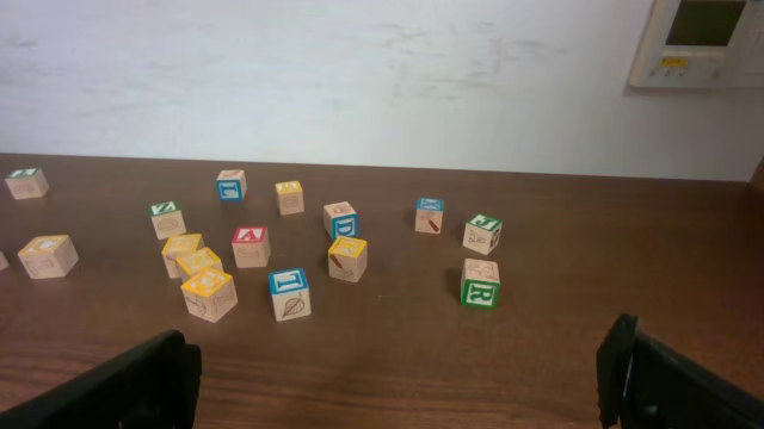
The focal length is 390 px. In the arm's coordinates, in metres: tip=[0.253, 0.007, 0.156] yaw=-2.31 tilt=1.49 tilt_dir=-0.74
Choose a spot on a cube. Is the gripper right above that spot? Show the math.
Cube: pixel (49, 256)
Going straight down, the gripper lands: below the image
Error right in the image ≈ -0.310 m
Error up in the image ≈ 0.229 m
Image right, in the arm's axes = (cos(yaw), sin(yaw)) = (cos(-2.31), sin(-2.31)) = (-0.674, -0.739)
Image up, in the arm's axes = (-sin(yaw), cos(yaw)) = (0.739, -0.674)
Move = error right × image right + error up × image up = -0.310 × (-0.674, -0.739) + 0.229 × (0.739, -0.674) = (0.378, 0.075) m
Goal = tip + move = (0.253, 0.007) + (0.378, 0.075) = (0.631, 0.082) m
Length of the move = √(0.378² + 0.075²) = 0.385 m
Lined up (within 0.02 m)? 0.385 ≥ 0.02, so no
